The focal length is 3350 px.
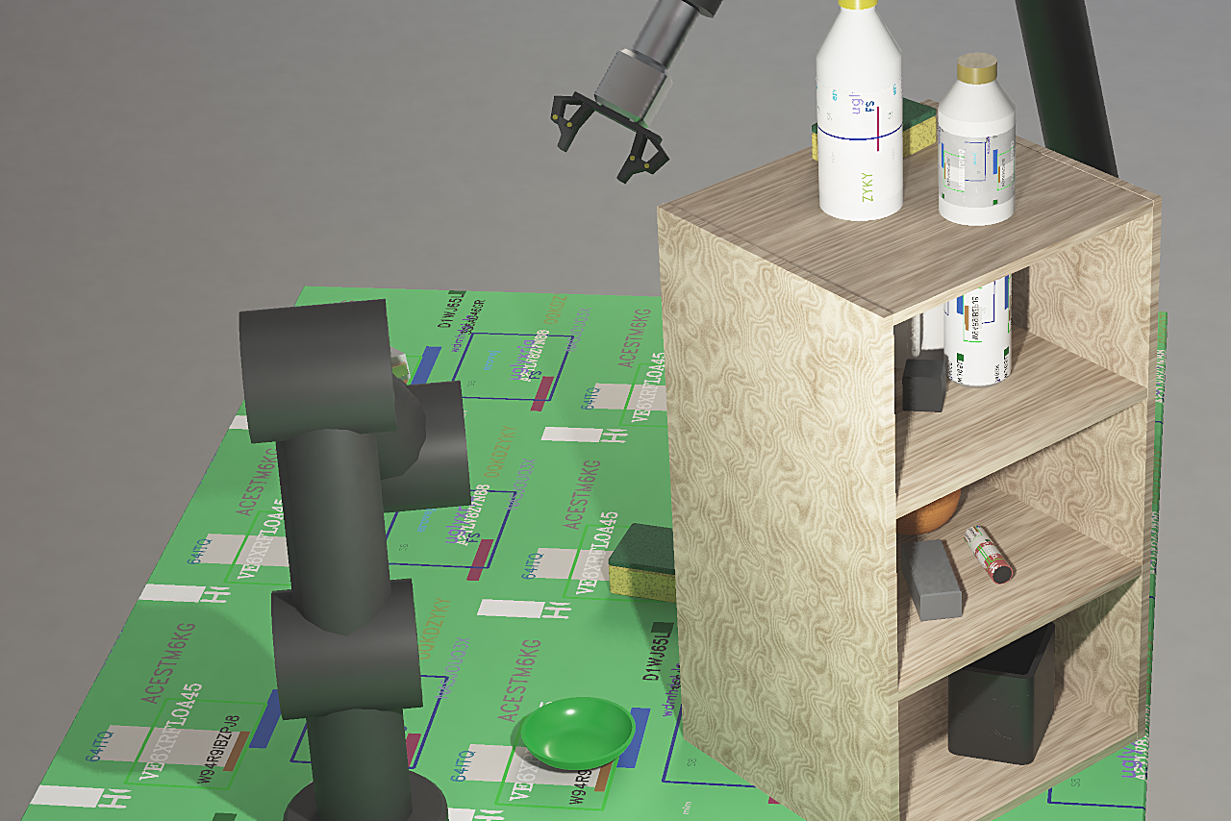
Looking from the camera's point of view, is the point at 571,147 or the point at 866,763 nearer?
the point at 866,763

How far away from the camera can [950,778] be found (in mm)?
2757

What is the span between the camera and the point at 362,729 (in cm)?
263.2

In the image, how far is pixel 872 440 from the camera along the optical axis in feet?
8.129

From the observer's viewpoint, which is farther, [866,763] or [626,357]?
[626,357]

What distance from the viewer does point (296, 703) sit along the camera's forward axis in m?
2.603

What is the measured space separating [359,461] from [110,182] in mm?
3515

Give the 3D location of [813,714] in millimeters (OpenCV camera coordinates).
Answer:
(158, 243, 2669)

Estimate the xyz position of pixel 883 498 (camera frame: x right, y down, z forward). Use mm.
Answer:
(200, 66, 2492)

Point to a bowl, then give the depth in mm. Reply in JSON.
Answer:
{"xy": [578, 733], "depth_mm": 2850}

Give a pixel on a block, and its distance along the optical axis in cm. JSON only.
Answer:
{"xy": [931, 580], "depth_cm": 267.1}

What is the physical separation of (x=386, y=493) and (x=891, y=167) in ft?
1.579

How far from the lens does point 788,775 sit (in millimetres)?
2730

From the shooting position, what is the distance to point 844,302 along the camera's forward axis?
2.446 meters

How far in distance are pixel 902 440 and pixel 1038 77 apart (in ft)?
2.324

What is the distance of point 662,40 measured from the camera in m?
2.993

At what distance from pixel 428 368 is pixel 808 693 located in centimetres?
89.6

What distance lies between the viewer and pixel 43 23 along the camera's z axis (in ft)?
21.749

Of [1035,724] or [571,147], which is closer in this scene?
[1035,724]
